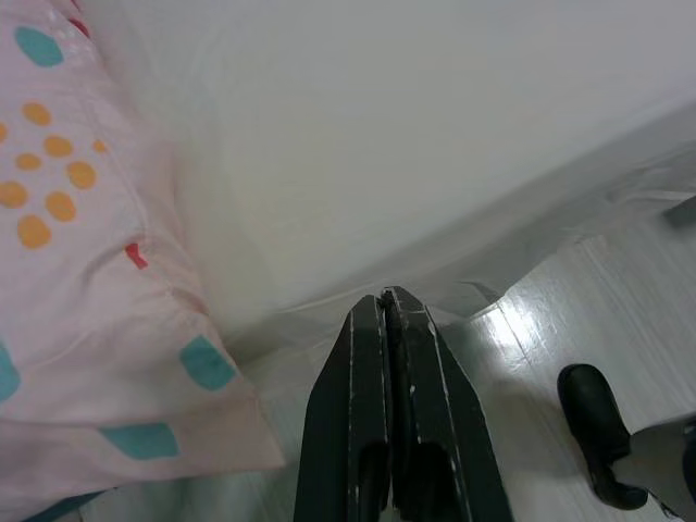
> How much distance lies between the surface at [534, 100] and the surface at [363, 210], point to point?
134 mm
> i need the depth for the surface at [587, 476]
618 mm
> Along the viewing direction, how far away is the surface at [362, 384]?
75 mm
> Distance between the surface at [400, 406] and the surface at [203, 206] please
263 mm
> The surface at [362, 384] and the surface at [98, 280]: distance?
215 mm
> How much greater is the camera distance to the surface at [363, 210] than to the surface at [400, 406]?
215 mm
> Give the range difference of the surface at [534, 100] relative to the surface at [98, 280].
52 mm
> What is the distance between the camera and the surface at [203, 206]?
305 mm
